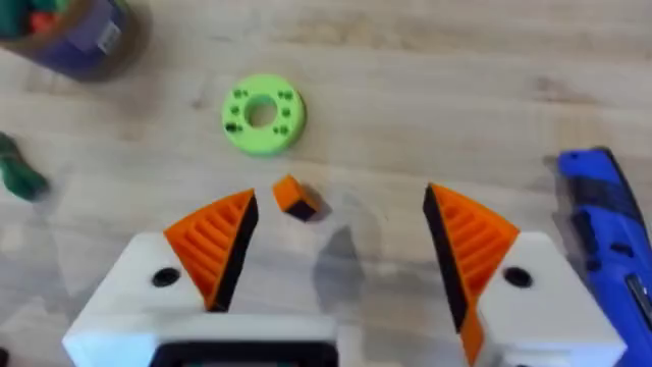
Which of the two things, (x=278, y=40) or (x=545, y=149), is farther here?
(x=278, y=40)

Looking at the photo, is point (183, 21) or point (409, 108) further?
point (183, 21)

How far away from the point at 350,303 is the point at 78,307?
293mm

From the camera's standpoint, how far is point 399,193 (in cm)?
38.0

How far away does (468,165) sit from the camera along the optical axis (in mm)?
376

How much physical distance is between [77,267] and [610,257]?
0.522 metres

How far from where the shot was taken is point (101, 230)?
416 mm

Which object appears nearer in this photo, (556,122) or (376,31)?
(556,122)

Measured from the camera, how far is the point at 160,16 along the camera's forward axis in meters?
0.466

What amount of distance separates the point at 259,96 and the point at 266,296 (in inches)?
8.28

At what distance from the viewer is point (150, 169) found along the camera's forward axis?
1.390ft

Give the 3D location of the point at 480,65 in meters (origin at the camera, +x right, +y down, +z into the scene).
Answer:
(0.159, -0.120, 0.396)

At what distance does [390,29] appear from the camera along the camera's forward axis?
1.376 feet

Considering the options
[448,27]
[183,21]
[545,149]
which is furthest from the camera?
[183,21]

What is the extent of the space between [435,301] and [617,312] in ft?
0.468

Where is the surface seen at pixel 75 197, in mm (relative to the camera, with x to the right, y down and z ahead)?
(-293, 22, 429)

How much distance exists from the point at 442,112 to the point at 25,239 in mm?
488

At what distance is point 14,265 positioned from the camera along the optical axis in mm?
421

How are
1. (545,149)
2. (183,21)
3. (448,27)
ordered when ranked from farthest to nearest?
1. (183,21)
2. (448,27)
3. (545,149)

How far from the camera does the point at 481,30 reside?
0.404 meters

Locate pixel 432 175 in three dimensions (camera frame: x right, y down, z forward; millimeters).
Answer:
(104, -2, 379)

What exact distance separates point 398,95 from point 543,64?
0.151 metres

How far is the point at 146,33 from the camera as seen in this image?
464mm
